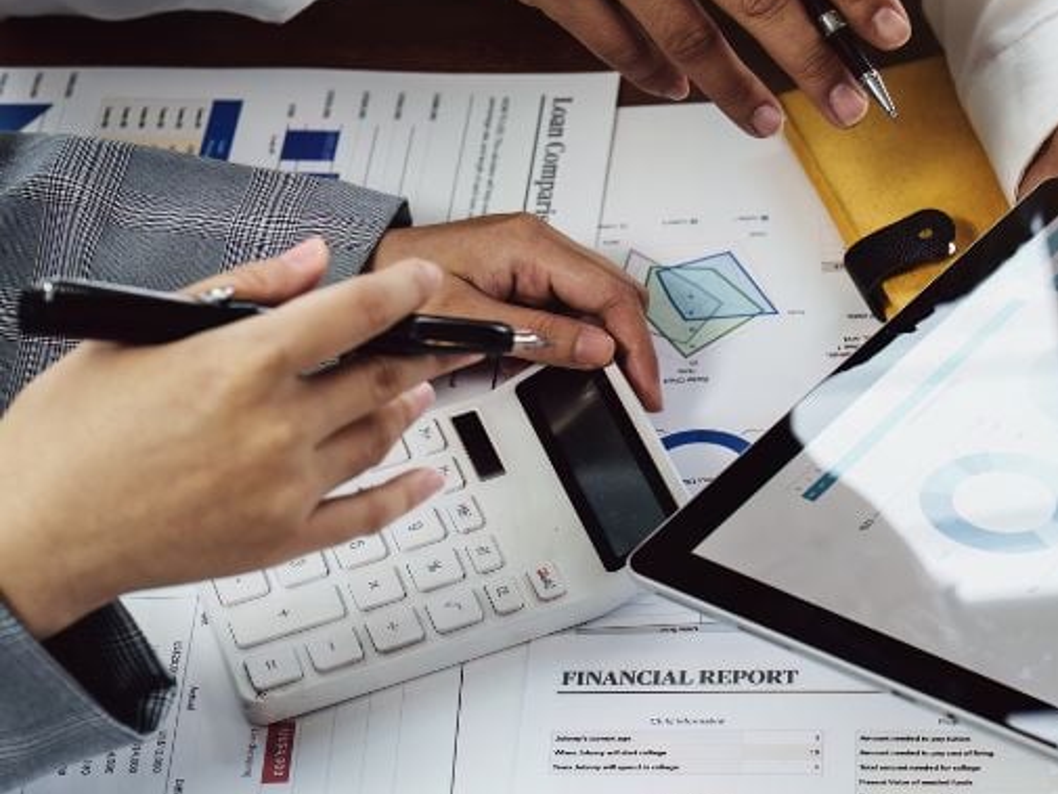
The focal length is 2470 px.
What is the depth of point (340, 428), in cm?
70.9
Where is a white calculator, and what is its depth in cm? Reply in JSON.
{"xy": [459, 547], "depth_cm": 79.8}
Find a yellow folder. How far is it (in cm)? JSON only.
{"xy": [916, 162], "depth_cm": 90.7}
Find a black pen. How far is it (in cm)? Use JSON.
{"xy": [223, 309], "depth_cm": 70.2}
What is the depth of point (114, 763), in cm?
78.5
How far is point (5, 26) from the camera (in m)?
0.997
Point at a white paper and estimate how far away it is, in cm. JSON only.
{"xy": [746, 275], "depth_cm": 88.8}
